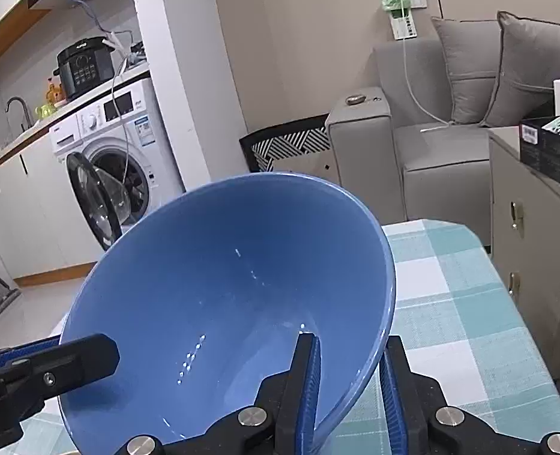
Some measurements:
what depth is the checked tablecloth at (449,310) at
It's about 33.7 cm away.

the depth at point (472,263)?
Estimated at 39.0 cm.

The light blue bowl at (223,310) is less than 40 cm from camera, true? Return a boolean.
true

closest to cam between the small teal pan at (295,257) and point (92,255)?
I don't see the small teal pan anywhere in the frame.

